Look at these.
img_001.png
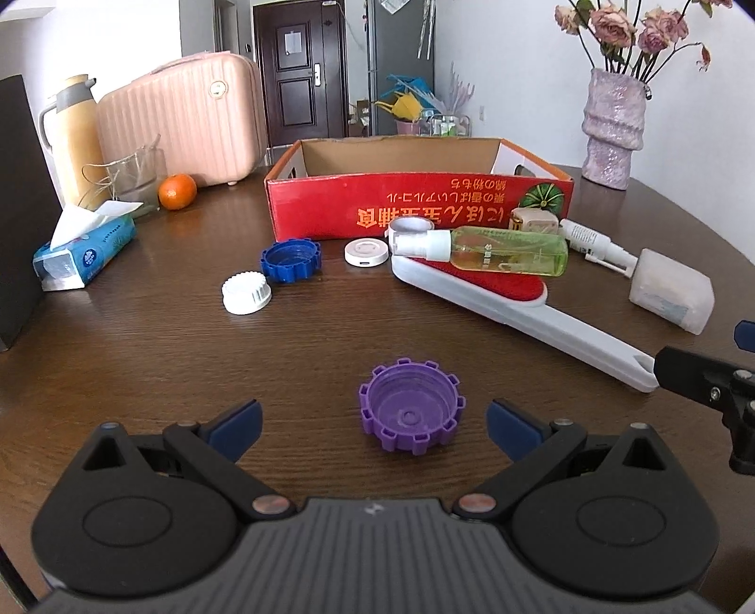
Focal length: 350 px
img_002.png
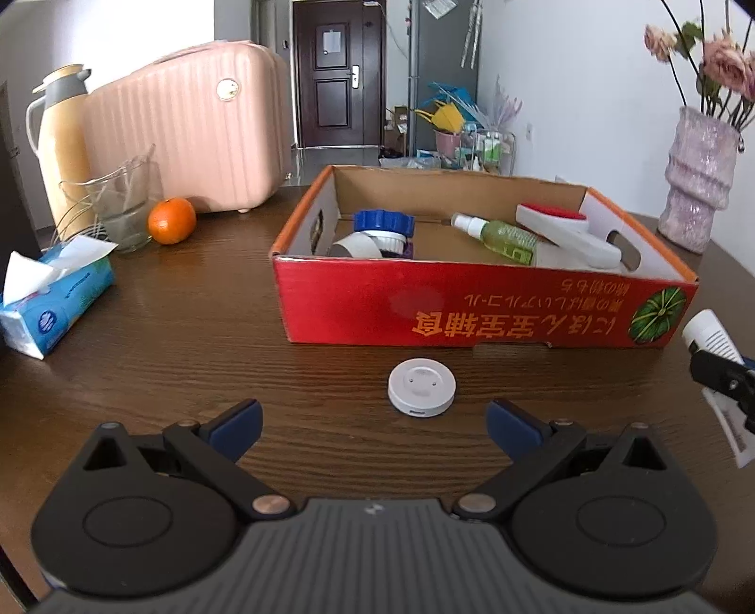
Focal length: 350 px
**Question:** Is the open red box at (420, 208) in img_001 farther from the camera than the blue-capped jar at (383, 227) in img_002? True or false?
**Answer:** true

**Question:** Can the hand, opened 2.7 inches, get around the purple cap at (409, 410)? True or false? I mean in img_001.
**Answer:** true

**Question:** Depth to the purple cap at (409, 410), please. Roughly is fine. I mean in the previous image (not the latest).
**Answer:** about 7 inches

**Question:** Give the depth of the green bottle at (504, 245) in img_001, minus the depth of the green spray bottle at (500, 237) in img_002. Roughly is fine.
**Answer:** -4 inches

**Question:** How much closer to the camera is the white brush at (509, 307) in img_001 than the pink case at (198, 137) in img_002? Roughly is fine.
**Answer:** 5 inches

